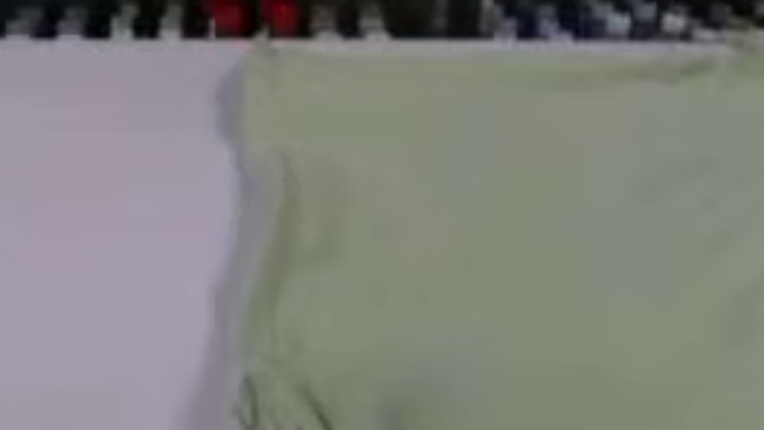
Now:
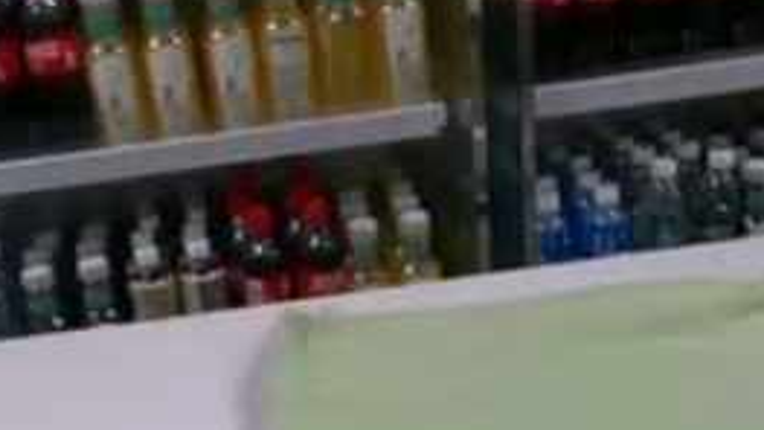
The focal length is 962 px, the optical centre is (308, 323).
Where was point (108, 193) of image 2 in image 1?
out of view
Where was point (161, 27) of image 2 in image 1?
out of view
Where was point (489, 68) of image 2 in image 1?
out of view
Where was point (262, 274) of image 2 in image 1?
hidden
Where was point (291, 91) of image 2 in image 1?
out of view
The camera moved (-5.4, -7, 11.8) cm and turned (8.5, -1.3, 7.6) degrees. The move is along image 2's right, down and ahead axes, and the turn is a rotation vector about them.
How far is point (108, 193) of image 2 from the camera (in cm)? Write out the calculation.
In image 1: out of view, so can't triangulate
Depth ≈ 145.1 cm
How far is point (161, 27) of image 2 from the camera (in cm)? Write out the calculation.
In image 1: out of view, so can't triangulate
Depth ≈ 116.2 cm
